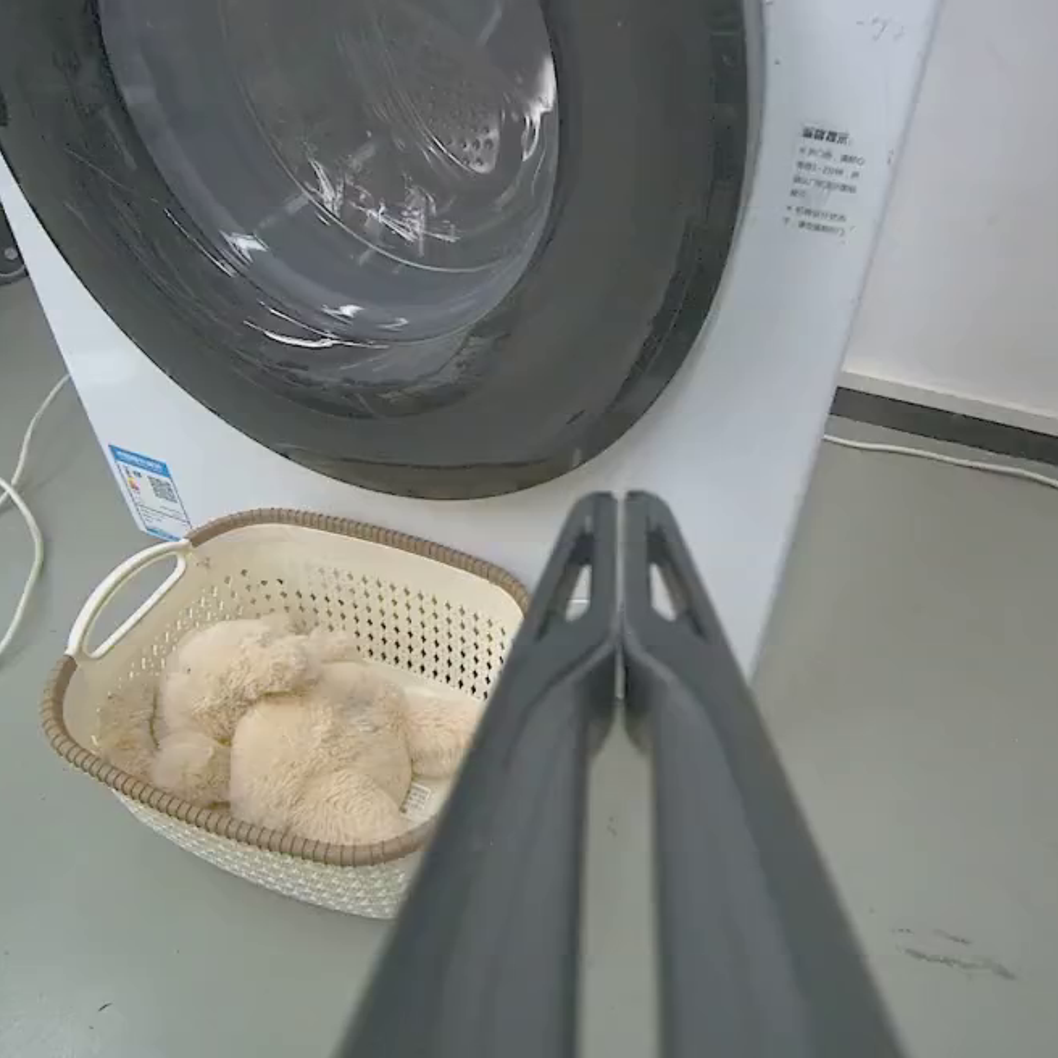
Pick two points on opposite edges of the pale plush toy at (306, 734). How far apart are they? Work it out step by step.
Physical size ≈ 12.1 cm
Edges: (250, 707), (408, 784)
Size in pixels = √((408 - 250)² + (784 - 707)²) = 176 px
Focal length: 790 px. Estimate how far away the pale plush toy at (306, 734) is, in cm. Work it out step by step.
Distance from the camera = focal length × physical size / size in pixels = 790 × 12.1 / 176 = 54.3 cm
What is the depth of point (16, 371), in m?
1.059
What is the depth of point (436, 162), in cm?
47.6
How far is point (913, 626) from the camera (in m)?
0.775
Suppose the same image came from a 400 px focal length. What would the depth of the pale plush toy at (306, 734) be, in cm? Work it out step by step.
Distance from the camera = focal length × physical size / size in pixels = 400 × 12.1 / 176 = 27.5 cm
